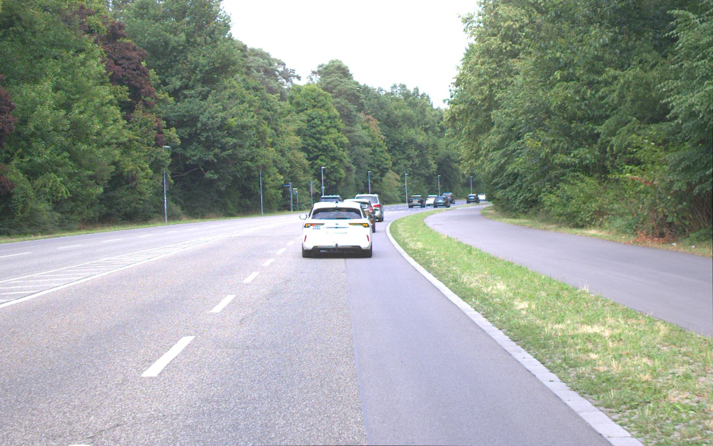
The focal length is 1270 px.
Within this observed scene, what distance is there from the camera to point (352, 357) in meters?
12.0

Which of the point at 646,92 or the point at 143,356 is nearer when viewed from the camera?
the point at 143,356

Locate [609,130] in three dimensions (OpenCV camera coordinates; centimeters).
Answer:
(950, -324, 4735)

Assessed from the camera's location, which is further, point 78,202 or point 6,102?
point 78,202

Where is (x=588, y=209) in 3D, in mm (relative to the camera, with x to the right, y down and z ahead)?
(8146, -325, 44220)

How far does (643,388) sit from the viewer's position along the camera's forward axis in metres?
9.87

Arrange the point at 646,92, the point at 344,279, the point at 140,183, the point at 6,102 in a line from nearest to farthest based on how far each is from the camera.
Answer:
1. the point at 344,279
2. the point at 646,92
3. the point at 6,102
4. the point at 140,183

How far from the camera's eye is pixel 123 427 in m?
8.42

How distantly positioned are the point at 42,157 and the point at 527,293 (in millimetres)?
48433

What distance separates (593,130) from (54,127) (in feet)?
99.6

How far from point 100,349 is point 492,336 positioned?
167 inches

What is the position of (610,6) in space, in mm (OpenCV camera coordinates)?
(9306, -7642, 46177)

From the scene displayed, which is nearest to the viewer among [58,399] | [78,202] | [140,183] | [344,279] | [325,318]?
[58,399]

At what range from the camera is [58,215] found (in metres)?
62.8

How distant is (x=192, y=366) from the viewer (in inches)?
445

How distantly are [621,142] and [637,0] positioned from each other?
4.75m

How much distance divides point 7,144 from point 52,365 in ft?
177

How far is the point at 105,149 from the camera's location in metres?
69.6

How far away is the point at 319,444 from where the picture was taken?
785 cm

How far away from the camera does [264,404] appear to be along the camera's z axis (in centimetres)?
939

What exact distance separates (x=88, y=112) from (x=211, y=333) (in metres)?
55.3

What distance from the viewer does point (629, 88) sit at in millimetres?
41469

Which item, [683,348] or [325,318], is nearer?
[683,348]
